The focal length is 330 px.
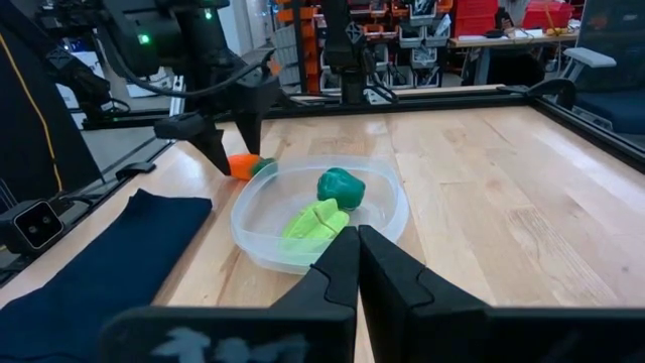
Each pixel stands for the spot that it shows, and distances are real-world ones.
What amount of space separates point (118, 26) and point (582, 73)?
2.596 metres

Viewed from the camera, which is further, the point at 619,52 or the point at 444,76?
the point at 444,76

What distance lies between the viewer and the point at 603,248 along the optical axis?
0.321m

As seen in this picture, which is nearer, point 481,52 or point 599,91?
point 599,91

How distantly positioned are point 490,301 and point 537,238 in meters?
0.115

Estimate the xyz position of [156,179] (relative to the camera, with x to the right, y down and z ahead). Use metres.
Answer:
(-0.271, -0.006, 0.526)

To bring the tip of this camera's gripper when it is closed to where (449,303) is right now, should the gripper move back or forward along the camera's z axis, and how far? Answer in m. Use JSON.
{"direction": "back", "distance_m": 0.052}

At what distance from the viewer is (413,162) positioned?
514 millimetres

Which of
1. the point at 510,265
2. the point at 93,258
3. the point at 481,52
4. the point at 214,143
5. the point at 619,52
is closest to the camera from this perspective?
the point at 510,265

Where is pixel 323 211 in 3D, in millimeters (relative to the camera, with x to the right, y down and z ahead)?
(0, 28, 330)

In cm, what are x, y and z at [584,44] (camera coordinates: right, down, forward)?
(166.2, -88.3, 205.1)

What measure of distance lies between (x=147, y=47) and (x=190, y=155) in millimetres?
287

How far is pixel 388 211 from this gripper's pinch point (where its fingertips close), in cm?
28.0

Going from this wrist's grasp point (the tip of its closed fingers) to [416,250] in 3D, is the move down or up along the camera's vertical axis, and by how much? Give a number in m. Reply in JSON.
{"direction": "down", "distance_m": 0.051}

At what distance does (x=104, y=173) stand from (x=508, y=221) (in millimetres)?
2918

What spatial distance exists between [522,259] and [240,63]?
1.268 ft

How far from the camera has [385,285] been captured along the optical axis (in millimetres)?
70

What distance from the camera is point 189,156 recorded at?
0.607 metres

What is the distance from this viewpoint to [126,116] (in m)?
0.807

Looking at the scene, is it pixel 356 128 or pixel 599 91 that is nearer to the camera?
pixel 356 128

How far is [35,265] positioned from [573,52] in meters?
2.423

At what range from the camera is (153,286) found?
305 mm

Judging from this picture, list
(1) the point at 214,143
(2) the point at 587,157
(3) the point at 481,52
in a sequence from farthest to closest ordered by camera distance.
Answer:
(3) the point at 481,52 → (2) the point at 587,157 → (1) the point at 214,143

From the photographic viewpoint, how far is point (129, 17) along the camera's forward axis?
0.334 m

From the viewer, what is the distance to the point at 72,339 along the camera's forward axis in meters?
0.252

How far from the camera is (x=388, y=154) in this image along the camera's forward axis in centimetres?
54.7

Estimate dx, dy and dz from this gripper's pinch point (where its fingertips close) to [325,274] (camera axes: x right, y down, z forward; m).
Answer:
(-0.010, 0.001, -0.040)
